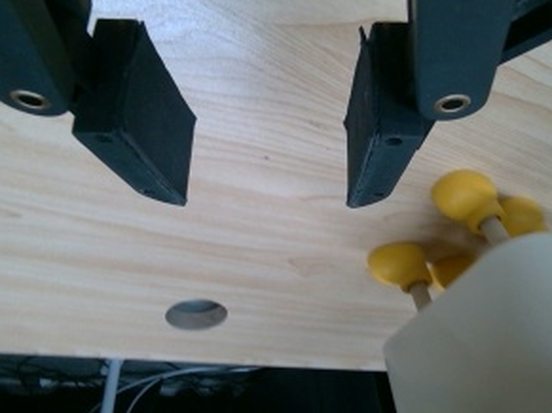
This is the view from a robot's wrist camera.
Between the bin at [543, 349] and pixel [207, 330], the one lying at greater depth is pixel [207, 330].
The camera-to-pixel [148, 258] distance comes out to 29 cm.
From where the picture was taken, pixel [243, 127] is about 22 cm away.
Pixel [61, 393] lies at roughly 182 cm from the camera.
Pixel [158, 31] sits 18 cm from the camera.
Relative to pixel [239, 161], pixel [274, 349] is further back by 18 cm.
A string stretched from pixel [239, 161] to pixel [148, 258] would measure 10 cm.
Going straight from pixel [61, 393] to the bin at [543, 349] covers 207 cm.
